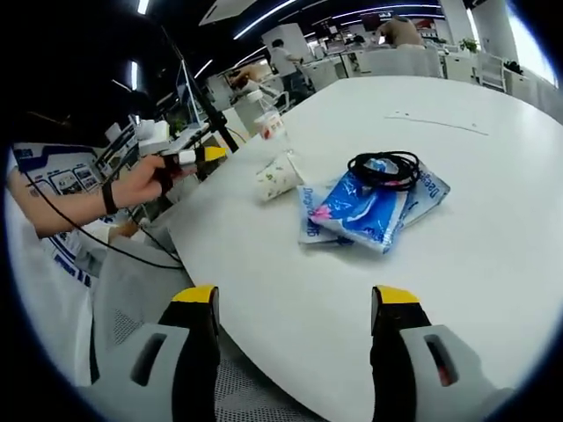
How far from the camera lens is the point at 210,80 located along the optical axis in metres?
3.906

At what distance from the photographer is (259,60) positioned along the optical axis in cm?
380.0

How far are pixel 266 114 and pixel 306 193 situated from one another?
0.677 feet

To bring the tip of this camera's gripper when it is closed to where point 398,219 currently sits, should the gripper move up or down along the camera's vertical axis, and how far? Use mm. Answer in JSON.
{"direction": "up", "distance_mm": 39}

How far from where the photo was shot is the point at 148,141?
25.4 cm

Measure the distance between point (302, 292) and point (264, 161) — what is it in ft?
1.169

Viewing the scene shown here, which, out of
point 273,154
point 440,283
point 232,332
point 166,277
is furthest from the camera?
point 273,154

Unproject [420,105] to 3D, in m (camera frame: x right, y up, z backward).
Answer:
(0.380, 0.294, -0.390)

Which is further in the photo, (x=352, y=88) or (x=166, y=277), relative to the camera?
(x=352, y=88)

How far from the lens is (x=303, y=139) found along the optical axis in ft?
1.554

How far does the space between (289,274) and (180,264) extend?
0.840 ft

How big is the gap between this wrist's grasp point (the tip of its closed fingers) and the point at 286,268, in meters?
0.110

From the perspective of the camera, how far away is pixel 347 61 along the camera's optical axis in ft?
9.979

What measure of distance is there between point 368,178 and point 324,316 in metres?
0.181

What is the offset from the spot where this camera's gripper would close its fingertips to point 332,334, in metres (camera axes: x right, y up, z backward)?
(0.031, -0.077, -0.026)

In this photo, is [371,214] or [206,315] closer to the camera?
[206,315]

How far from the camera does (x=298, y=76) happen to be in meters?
3.101

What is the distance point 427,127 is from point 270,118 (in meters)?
0.360

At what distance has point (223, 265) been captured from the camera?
27.9cm

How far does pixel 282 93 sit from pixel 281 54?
149.3cm

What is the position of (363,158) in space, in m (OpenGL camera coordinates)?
(0.110, 0.071, -0.261)

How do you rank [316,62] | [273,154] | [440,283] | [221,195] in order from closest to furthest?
[440,283] → [221,195] → [273,154] → [316,62]

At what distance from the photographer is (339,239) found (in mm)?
219

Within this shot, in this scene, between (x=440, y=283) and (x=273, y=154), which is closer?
(x=440, y=283)

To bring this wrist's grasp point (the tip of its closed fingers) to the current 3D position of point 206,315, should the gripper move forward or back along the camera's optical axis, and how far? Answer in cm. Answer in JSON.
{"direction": "back", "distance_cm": 5.8}

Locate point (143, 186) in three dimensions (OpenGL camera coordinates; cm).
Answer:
(-26.5, 3.4, -25.7)

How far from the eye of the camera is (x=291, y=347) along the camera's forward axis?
0.157 m
